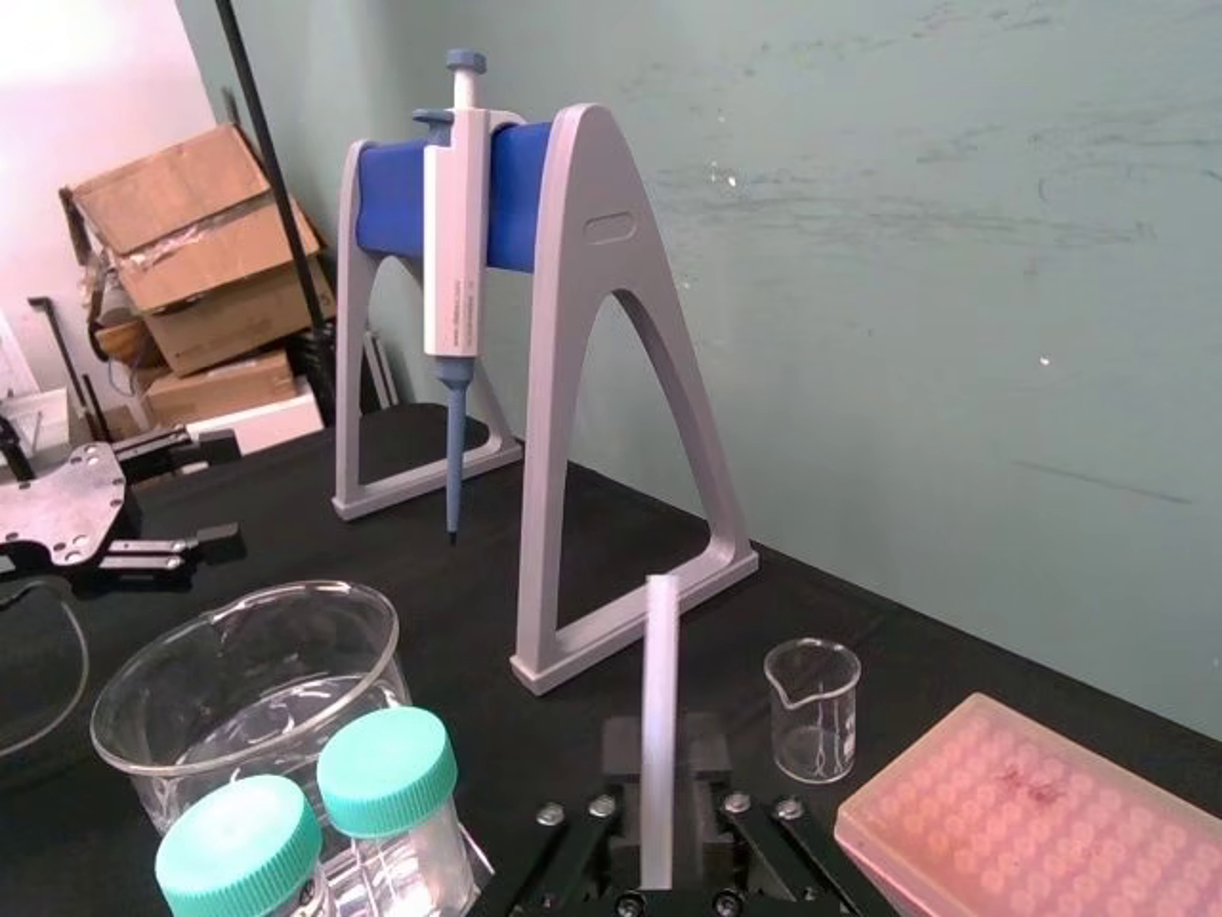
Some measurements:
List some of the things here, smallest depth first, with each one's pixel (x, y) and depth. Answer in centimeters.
1. pink pipette tip box: [991, 812], 23.6 cm
2. small glass beaker: [256, 684], 28.0 cm
3. pipette stand: [569, 207], 32.4 cm
4. small glass beaker: [814, 681], 33.3 cm
5. white blue pipette: [455, 165], 36.1 cm
6. cardboard box: [195, 216], 155.6 cm
7. cardboard box: [266, 379], 163.2 cm
8. cardboard box: [231, 321], 164.4 cm
9. cardboard box: [121, 421], 225.3 cm

